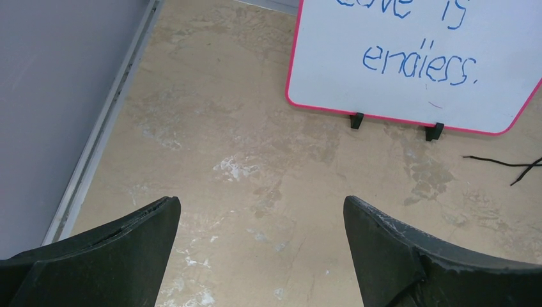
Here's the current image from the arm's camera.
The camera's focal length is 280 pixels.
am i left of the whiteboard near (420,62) yes
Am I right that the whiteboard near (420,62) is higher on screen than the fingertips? yes
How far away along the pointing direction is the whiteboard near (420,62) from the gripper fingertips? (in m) 0.329 meters
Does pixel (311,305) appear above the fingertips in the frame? no
